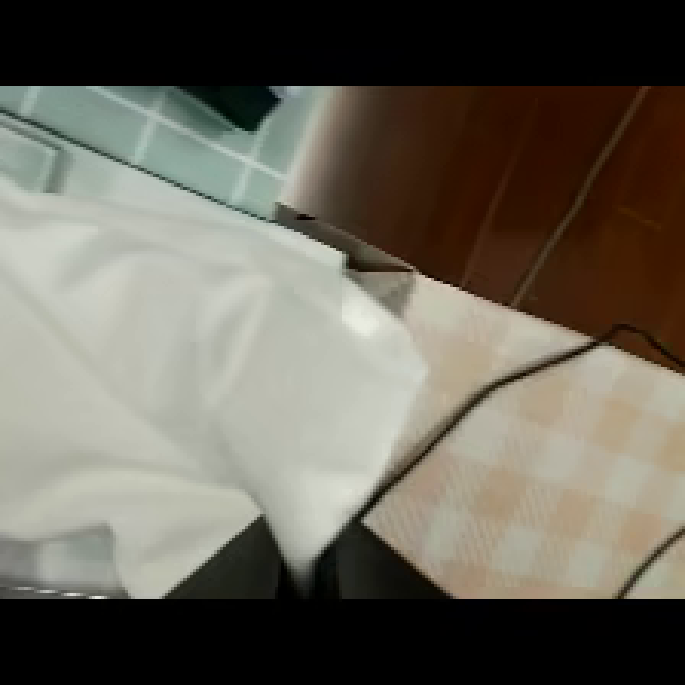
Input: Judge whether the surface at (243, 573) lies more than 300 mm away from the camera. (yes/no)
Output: No.
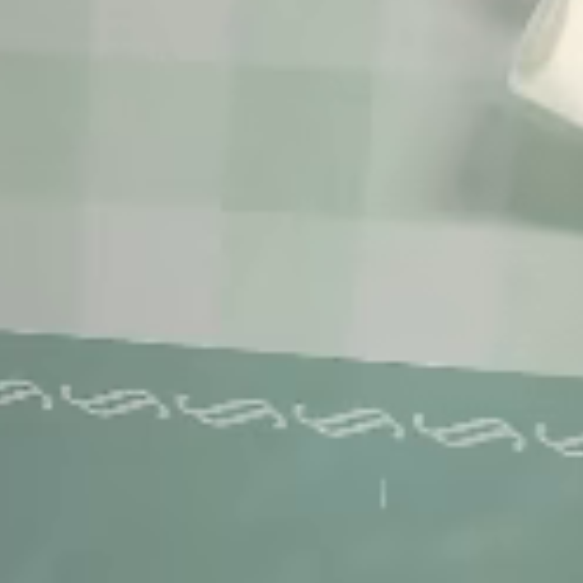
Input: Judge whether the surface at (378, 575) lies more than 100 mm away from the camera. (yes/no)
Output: Yes.
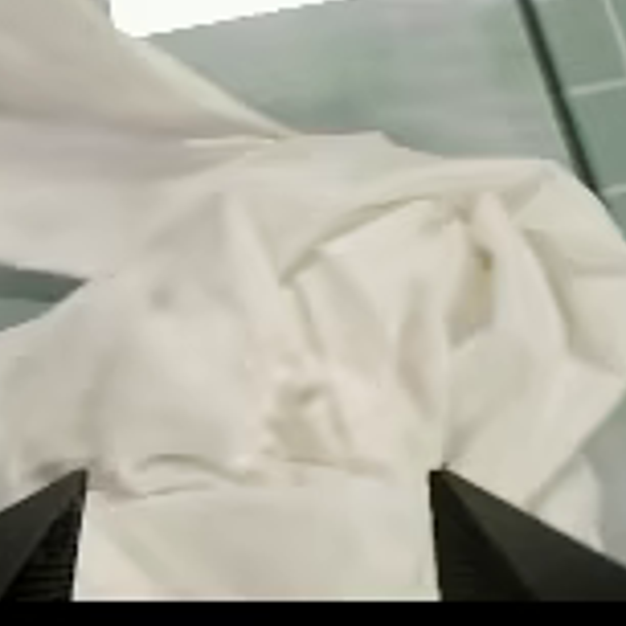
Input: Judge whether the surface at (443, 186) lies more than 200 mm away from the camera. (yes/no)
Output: Yes.
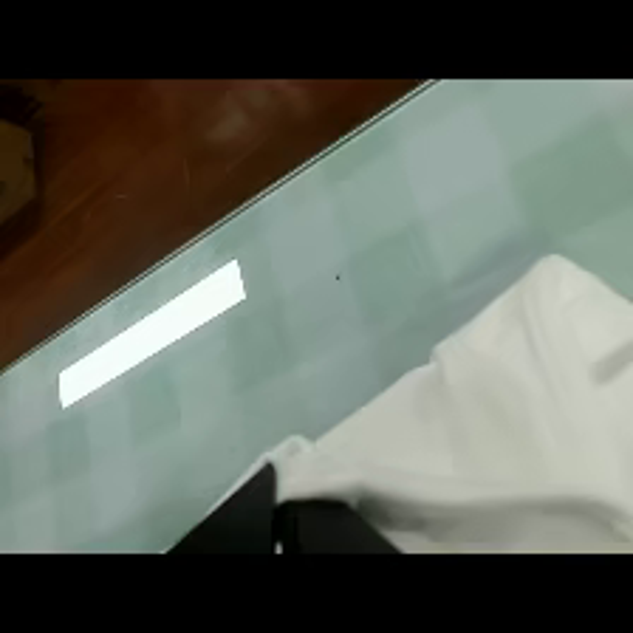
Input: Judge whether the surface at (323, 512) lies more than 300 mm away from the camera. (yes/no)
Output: No.
